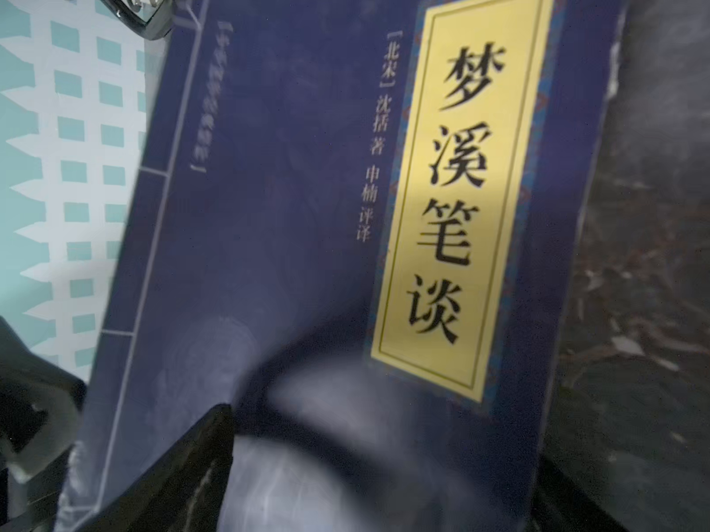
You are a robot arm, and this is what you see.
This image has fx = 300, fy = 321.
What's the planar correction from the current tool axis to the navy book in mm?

Left 4 mm, up 43 mm

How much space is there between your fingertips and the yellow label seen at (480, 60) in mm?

103 mm

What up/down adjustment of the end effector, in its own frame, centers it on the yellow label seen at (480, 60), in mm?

Up 96 mm

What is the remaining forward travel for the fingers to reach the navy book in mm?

11 mm

